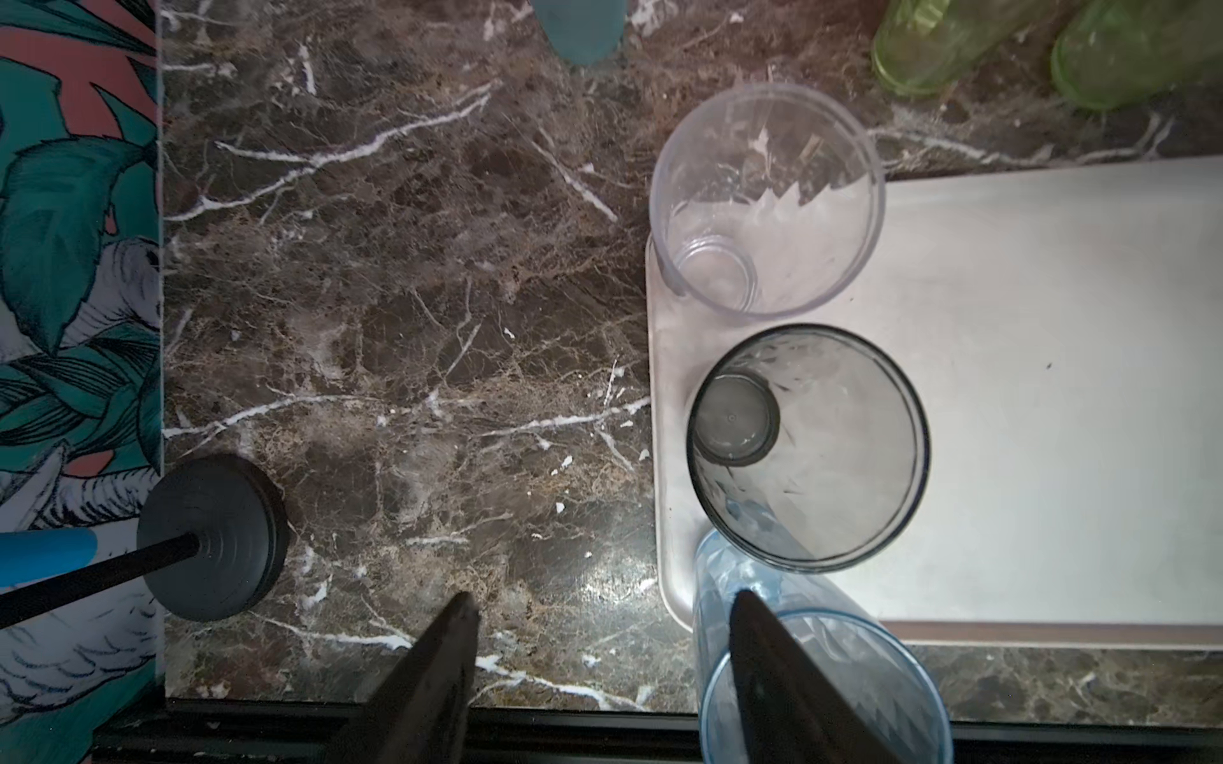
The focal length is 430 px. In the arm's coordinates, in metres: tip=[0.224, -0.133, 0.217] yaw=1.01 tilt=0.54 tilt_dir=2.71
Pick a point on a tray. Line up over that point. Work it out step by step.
Tray: at (1058, 397)
Going straight down, the gripper lands at: (624, 469)
Offset right in the picture ≈ 0.273 m
Offset up in the picture ≈ 0.045 m
Picture right, in the arm's axes = (cos(yaw), sin(yaw)) = (cos(1.01), sin(1.01)) = (0.532, 0.847)
Picture up, in the arm's axes = (-sin(yaw), cos(yaw)) = (-0.847, 0.532)
Move = offset right · picture right + offset up · picture up = 0.273 · (0.532, 0.847) + 0.045 · (-0.847, 0.532) = (0.107, 0.255) m
New position = tip + move = (0.224, -0.133) + (0.107, 0.255) = (0.331, 0.122) m
Length of the move = √(0.107² + 0.255²) = 0.277 m
Lined up to begin with (within 0.02 m)? 0.277 ≥ 0.02, so no
